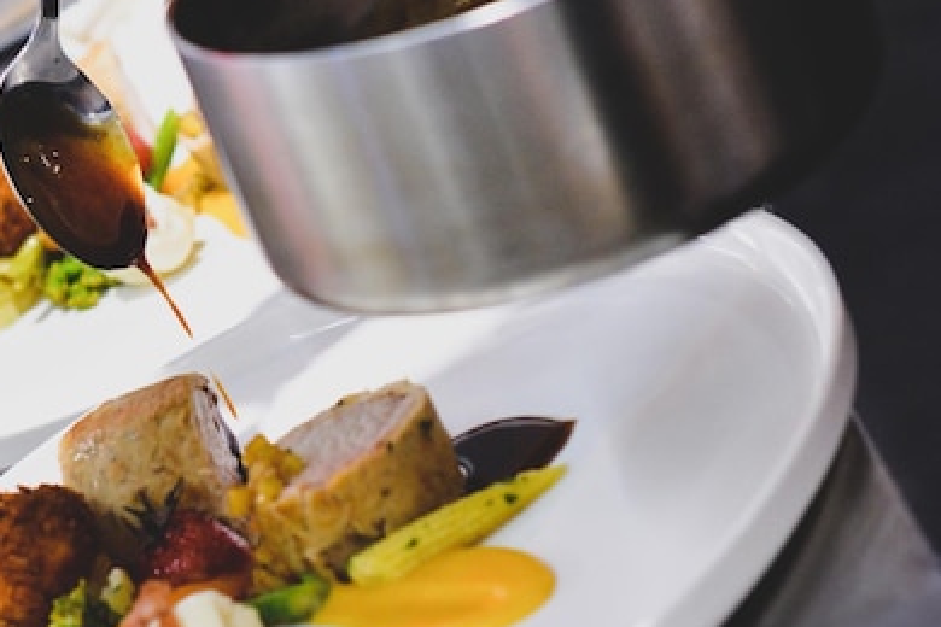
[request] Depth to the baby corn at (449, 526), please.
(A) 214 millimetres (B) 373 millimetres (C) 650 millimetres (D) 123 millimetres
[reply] C
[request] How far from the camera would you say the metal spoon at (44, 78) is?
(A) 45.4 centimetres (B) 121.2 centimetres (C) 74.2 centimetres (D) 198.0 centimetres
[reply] C
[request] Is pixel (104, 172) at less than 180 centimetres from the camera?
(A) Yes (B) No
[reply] A
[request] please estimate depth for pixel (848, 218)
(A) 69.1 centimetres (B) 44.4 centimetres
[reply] A
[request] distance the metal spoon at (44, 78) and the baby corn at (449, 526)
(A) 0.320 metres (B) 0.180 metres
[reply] B
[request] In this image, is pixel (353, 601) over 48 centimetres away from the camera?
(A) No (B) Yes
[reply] B
